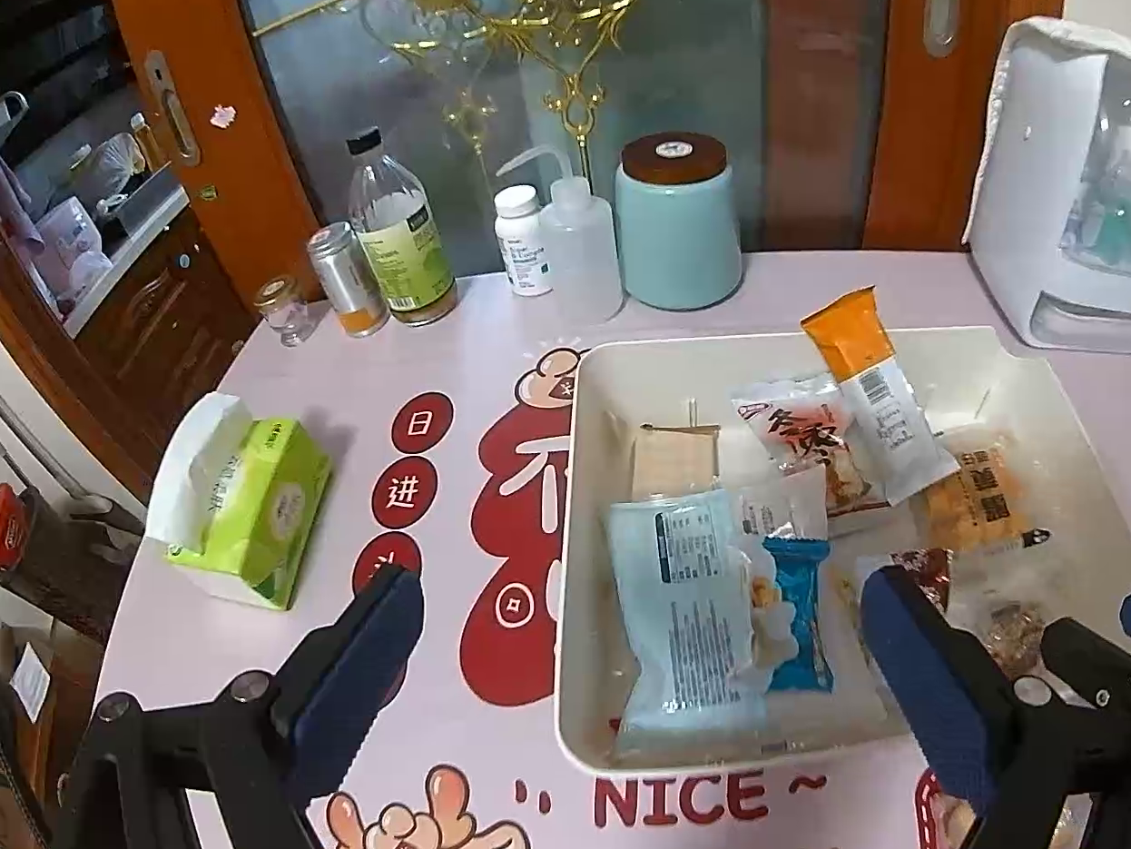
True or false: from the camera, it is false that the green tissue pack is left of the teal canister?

False

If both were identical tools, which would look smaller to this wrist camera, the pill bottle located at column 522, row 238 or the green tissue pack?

The pill bottle

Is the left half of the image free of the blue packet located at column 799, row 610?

Yes

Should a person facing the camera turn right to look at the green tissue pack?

Yes

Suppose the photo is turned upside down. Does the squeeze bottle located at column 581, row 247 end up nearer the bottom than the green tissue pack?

Yes

